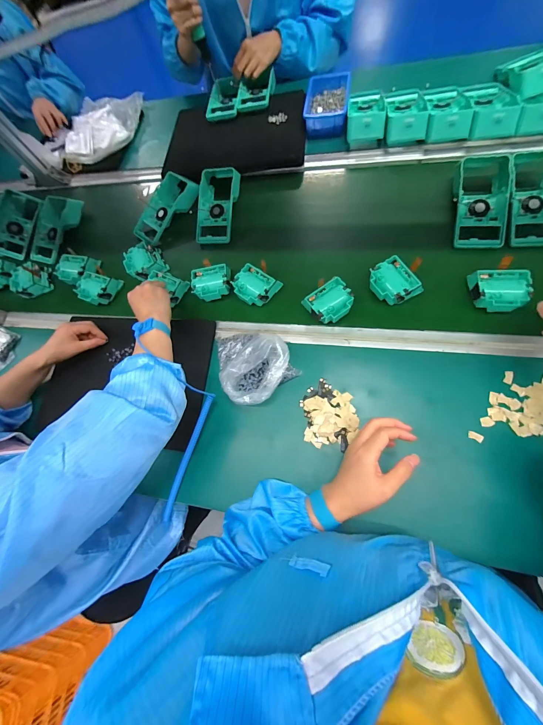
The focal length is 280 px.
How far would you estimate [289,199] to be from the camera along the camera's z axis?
2.205ft

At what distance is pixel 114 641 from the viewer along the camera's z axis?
0.235m

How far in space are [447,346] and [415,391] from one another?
97mm

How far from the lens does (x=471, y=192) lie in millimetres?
555

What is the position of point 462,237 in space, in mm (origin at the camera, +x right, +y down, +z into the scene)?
(354, -232, 524)

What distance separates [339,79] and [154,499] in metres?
1.047

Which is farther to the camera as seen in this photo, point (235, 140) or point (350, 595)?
point (235, 140)

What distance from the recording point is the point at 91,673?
0.214 metres

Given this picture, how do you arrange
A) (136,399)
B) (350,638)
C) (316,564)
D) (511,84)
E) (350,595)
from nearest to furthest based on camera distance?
1. (350,638)
2. (350,595)
3. (316,564)
4. (136,399)
5. (511,84)

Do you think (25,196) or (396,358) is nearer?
(396,358)

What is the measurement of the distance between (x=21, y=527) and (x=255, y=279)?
0.476 m

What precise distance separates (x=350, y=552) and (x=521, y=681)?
0.154m

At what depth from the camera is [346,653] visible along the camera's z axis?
0.601 ft

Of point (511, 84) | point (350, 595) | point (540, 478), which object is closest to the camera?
point (350, 595)

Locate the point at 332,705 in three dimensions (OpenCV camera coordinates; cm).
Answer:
(3.5, 19.8, 16.4)

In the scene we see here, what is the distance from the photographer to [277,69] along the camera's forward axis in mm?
762

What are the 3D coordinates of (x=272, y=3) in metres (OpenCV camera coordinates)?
(0.002, -0.882, 0.696)

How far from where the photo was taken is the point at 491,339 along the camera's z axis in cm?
46.8

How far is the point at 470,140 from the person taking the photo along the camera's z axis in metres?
0.580

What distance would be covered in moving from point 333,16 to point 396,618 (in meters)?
1.187

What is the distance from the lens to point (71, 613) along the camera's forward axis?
0.436m

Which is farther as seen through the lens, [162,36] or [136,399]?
[162,36]

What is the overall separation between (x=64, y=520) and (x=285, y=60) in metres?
1.086
